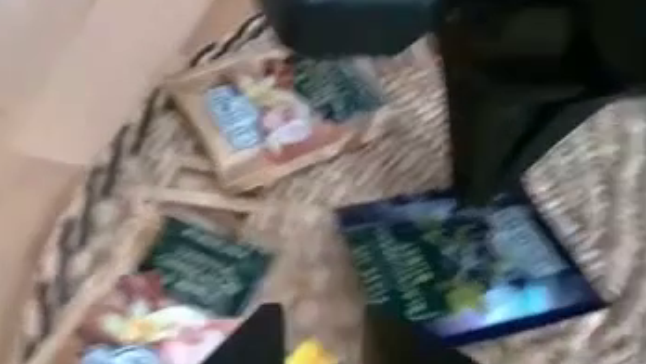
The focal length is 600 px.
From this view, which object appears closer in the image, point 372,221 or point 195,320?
point 195,320

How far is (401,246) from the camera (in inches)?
8.53

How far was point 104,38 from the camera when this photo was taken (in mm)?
276

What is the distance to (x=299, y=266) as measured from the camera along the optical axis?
0.210 metres

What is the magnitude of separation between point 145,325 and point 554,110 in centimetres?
14.5

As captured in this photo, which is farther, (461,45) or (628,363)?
(628,363)

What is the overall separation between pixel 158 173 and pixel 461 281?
0.117 metres

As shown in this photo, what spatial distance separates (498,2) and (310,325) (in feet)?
0.363

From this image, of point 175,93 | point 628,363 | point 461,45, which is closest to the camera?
point 461,45

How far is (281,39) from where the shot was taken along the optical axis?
139 millimetres

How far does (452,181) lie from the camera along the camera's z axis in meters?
0.225

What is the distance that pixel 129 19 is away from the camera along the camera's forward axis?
28.5 cm

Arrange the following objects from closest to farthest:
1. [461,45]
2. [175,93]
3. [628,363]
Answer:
[461,45], [628,363], [175,93]

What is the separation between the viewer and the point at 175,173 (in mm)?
228

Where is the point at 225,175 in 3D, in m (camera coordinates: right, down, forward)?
(-0.037, -0.002, 0.224)

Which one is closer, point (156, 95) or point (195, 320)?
point (195, 320)

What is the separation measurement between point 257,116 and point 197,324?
8.9cm

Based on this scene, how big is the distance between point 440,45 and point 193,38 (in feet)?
0.454

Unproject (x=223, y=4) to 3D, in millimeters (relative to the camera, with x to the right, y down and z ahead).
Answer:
(-48, -85, 293)

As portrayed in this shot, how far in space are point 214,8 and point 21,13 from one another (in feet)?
0.304

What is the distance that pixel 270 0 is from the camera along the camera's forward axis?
0.137 meters

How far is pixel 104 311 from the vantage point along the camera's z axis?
7.48 inches

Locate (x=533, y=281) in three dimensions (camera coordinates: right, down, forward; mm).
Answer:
(72, 35, 212)
